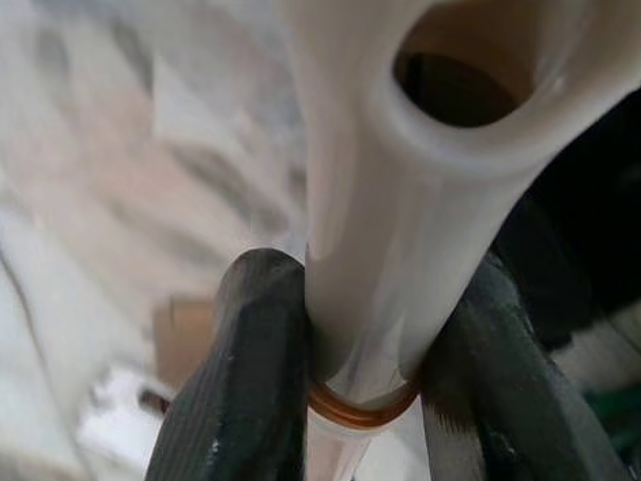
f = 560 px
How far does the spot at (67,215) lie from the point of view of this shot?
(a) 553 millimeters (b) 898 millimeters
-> (b)
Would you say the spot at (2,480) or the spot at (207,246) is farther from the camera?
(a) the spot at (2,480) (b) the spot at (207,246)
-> (b)
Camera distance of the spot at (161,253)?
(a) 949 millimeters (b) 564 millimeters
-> (a)
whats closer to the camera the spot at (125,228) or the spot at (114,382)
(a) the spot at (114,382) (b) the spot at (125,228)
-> (a)
